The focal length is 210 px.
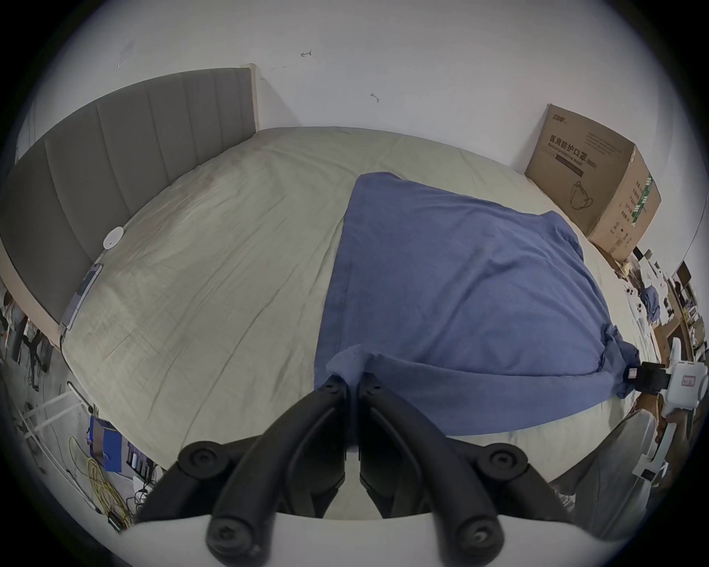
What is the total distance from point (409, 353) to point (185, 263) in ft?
0.981

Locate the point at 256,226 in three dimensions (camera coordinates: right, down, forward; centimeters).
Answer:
(-14.4, -8.5, 27.9)

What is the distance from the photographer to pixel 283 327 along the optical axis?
0.611ft

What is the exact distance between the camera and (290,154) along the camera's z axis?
49.3 centimetres

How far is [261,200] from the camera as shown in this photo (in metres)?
0.325

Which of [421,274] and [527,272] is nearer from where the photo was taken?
[421,274]

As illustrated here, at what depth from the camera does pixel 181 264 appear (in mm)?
225

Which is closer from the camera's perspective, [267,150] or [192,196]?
[192,196]

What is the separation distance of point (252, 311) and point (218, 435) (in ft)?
0.401

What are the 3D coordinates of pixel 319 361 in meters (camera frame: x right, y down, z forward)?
(-0.030, 0.066, 0.169)

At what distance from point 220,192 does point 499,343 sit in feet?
1.731

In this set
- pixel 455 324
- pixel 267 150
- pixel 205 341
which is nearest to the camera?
pixel 205 341

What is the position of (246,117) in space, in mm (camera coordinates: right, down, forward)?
(-497, -768, 675)

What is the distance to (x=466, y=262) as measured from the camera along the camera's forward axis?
0.265m

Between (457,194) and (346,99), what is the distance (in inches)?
31.54

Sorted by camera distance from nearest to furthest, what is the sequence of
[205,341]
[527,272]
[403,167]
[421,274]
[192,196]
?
[205,341]
[421,274]
[527,272]
[192,196]
[403,167]

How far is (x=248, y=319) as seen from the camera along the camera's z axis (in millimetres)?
188

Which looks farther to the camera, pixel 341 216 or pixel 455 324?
pixel 341 216

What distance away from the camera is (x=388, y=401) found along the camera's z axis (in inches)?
3.04

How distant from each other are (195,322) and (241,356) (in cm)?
7.1

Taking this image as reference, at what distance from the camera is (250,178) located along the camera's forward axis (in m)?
0.385

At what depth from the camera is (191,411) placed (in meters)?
0.122

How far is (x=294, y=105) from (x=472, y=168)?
87.0 centimetres
